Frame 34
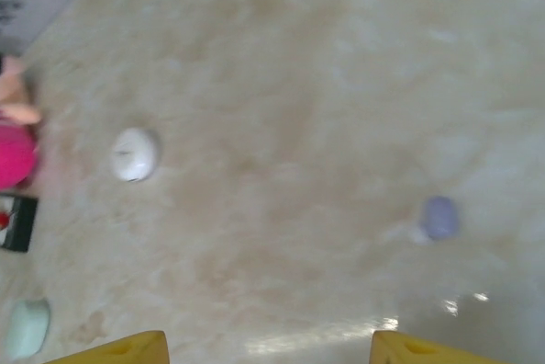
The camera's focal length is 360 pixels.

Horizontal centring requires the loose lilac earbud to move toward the left.
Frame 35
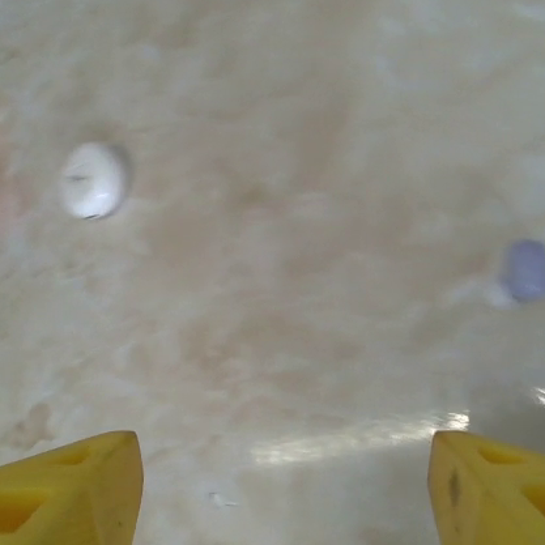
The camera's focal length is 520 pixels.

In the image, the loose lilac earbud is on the right.
